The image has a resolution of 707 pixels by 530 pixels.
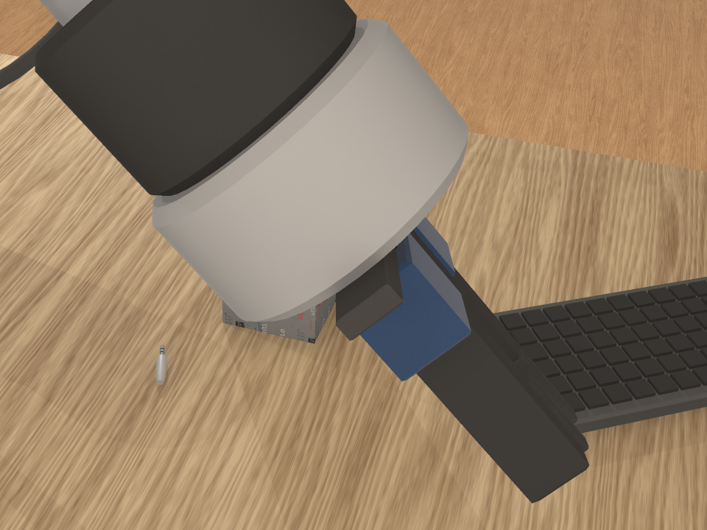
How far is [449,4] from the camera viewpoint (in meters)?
3.497

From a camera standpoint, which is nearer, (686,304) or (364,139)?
(364,139)

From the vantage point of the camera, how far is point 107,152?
3.457 feet

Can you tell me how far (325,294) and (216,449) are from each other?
0.500m

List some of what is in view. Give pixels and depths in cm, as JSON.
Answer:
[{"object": "plug", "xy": [160, 366], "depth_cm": 79.6}]

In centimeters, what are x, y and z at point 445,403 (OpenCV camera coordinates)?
(2.5, 3.7, 29.3)

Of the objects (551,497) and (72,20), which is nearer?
(72,20)

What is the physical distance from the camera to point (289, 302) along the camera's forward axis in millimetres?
265

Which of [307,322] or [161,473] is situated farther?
[307,322]

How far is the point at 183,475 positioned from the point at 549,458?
1.510 feet

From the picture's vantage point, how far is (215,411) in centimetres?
77.2

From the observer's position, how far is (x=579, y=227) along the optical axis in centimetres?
98.9

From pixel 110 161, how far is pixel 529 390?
0.804 m

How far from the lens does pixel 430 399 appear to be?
0.793 metres

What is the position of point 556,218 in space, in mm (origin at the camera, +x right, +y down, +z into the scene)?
(185, -42, 999)

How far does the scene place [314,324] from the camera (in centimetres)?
82.5

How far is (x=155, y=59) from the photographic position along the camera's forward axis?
24.3 cm

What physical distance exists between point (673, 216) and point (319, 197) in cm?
82.2
